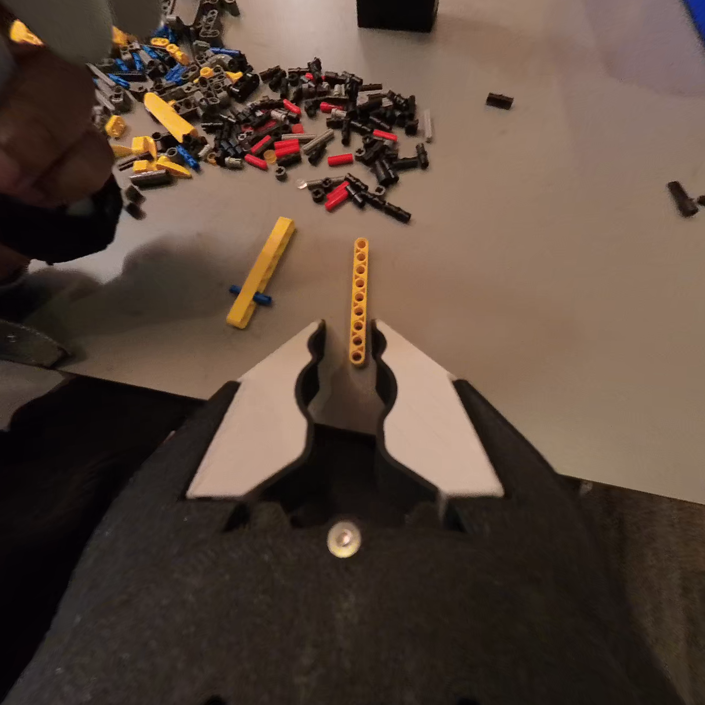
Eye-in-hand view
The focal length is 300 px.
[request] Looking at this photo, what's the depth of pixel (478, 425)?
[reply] Around 8.0 cm.
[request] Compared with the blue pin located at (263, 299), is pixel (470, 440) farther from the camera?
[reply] No
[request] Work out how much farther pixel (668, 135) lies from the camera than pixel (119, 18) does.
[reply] Pixel (668, 135) is 8.0 cm farther back.
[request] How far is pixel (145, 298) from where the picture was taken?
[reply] The camera is 17.2 cm from pixel (145, 298).
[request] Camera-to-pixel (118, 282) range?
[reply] It's about 17.6 cm away.
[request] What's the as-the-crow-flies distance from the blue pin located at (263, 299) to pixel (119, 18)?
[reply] Straight line: 10.5 cm.
